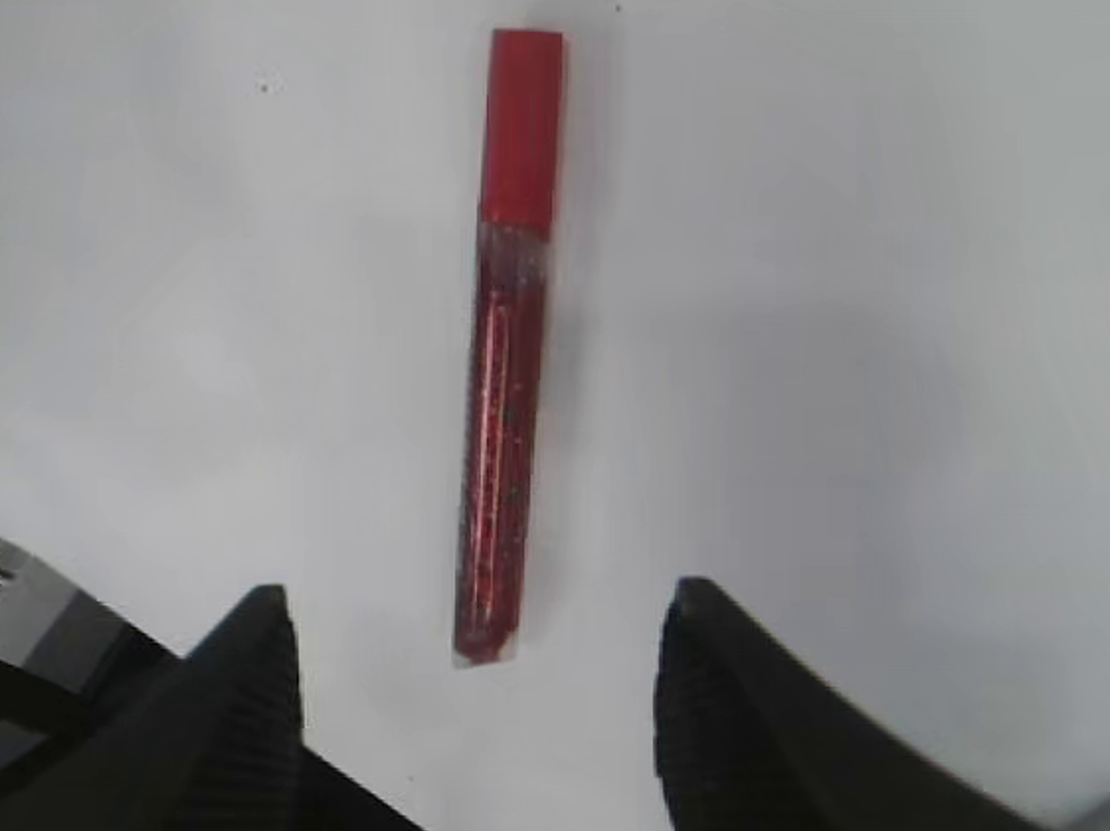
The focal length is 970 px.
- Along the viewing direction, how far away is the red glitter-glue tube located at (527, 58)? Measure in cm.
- Maybe 16 cm.
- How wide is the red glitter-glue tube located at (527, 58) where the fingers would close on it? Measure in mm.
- Just about 13 mm.
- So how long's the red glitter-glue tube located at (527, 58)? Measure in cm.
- Around 12 cm long.
